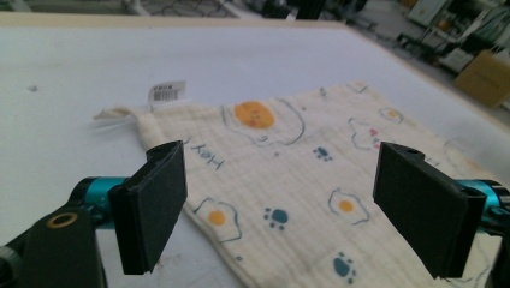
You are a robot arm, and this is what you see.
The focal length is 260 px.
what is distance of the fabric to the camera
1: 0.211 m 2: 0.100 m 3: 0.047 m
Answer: 1: 0.211 m
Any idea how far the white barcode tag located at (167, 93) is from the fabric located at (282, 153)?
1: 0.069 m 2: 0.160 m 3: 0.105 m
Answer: 3: 0.105 m
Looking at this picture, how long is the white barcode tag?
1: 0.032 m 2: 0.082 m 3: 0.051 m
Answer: 1: 0.032 m
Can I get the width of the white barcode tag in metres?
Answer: 0.016 m
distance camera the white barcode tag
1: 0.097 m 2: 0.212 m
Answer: 2: 0.212 m
